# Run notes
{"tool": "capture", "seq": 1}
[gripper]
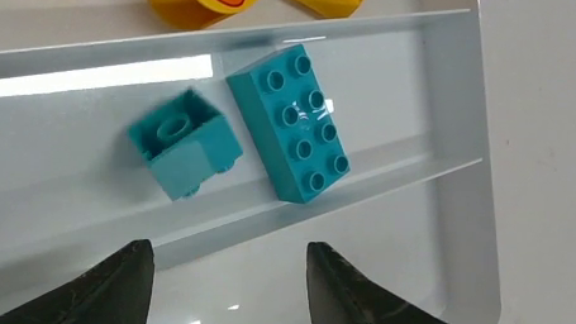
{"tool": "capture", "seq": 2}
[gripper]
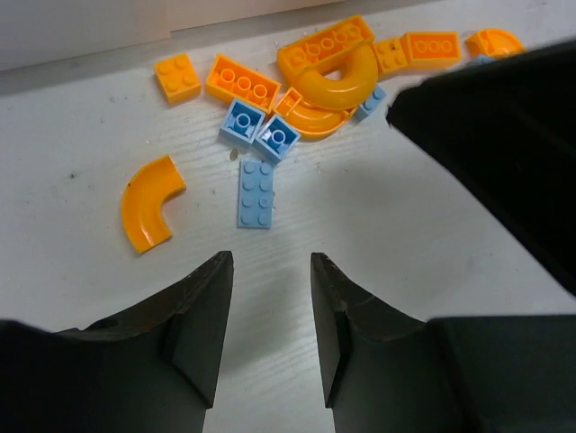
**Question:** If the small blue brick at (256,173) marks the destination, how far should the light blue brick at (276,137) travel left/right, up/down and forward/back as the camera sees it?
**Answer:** left: 9mm, down: 17mm, back: 0mm

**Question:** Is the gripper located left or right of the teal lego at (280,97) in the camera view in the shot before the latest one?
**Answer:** left

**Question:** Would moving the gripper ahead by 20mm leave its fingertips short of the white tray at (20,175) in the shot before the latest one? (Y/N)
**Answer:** Y

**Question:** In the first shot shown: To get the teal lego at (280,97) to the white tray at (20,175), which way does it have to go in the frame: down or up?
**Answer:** down

